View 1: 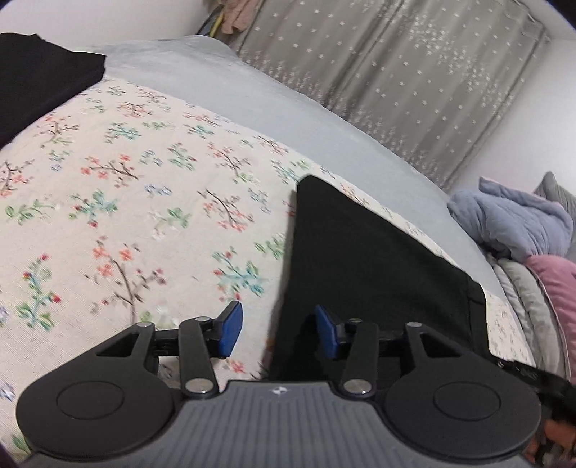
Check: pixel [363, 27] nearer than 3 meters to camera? Yes
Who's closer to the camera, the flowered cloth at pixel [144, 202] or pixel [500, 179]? The flowered cloth at pixel [144, 202]
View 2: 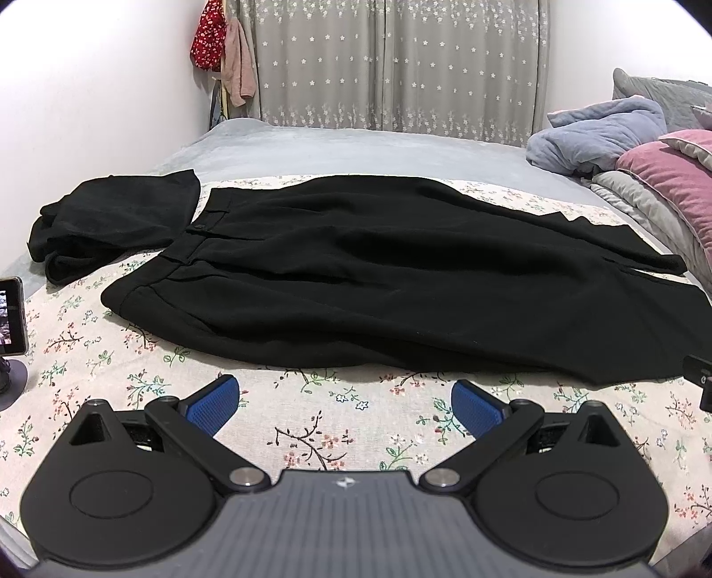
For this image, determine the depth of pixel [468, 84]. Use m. 1.82 meters
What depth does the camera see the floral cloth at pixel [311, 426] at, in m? 0.20 meters
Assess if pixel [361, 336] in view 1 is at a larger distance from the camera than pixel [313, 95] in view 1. No
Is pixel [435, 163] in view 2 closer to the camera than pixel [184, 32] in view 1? Yes
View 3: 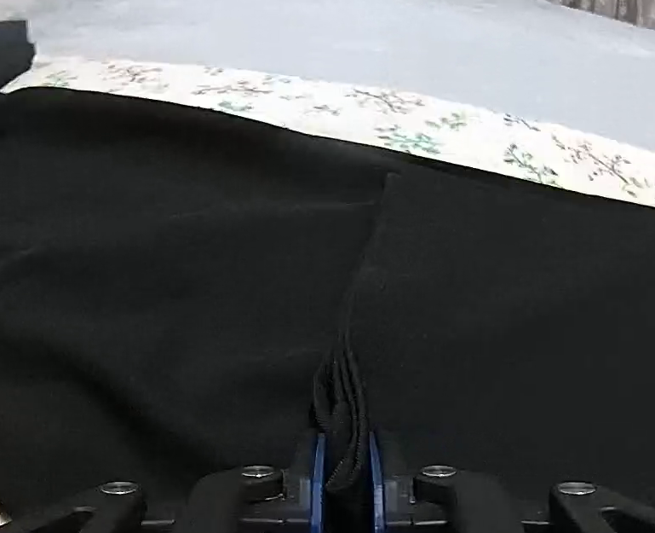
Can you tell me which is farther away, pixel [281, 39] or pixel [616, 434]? Pixel [281, 39]
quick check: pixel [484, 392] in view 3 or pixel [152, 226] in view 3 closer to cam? Pixel [484, 392] in view 3
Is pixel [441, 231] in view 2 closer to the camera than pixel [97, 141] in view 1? No
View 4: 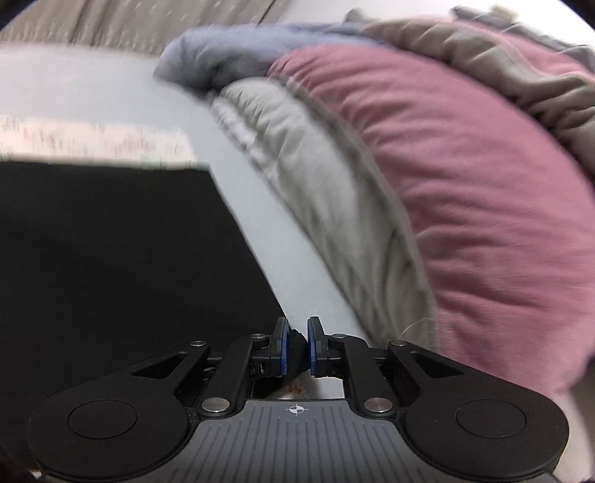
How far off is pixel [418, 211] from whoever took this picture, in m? 0.15 meters
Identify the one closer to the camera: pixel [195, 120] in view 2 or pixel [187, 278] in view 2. Pixel [187, 278] in view 2
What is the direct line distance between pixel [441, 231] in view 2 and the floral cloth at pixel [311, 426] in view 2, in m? 0.27 meters
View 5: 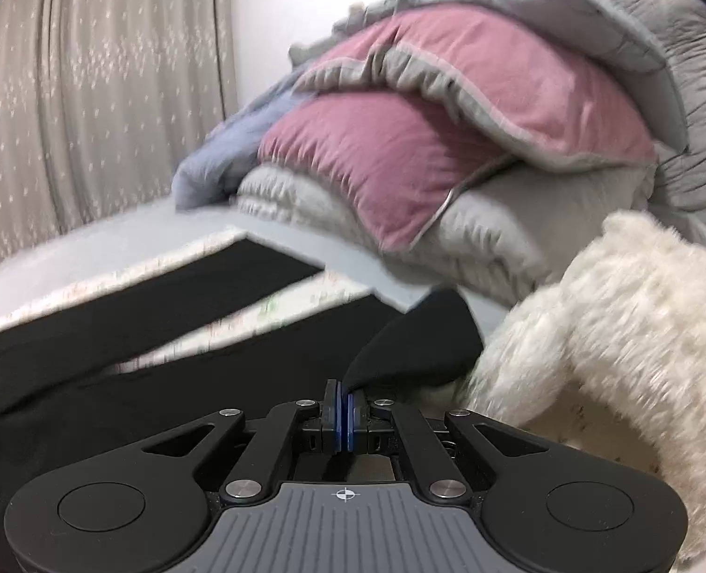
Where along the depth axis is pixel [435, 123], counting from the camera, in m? 0.36 meters
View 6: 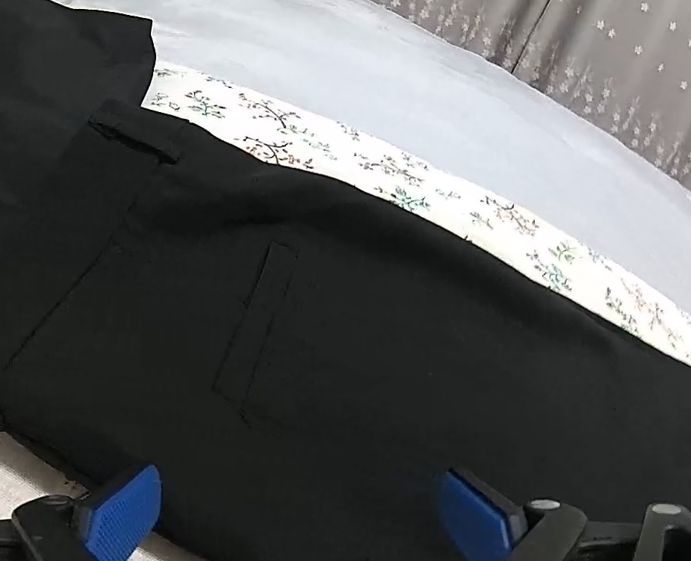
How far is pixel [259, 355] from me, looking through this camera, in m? 0.21 meters
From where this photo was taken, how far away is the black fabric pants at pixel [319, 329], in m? 0.24 meters
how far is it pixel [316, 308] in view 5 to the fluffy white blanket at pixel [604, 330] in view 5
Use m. 0.25 meters
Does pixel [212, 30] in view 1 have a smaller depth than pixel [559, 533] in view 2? No
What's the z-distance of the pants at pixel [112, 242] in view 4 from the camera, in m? 0.13 meters
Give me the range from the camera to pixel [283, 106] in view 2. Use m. 1.99 meters
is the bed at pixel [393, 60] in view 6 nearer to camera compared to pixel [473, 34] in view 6 Yes
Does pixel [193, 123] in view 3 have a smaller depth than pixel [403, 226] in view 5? Yes
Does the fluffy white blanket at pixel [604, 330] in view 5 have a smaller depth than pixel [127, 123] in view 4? Yes
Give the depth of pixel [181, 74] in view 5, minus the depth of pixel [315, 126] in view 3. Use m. 1.34 meters
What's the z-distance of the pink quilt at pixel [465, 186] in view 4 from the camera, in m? 0.12 meters
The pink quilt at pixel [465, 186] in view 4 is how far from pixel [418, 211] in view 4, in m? 0.03 meters
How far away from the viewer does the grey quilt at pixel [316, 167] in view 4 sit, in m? 0.25 meters
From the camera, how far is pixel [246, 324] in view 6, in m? 0.22 meters
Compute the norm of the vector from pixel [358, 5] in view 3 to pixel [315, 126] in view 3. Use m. 0.47 meters
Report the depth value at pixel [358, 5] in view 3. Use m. 0.78 meters
